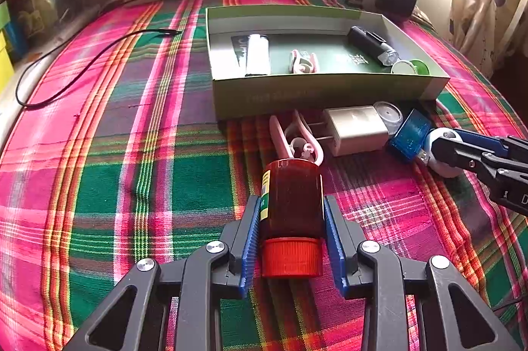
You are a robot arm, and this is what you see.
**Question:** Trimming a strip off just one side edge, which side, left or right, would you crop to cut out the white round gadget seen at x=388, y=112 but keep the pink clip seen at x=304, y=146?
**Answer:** right

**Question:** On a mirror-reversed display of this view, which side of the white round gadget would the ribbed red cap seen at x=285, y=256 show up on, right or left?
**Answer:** right

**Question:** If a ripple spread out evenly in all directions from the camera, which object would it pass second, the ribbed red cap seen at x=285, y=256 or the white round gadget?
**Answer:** the white round gadget

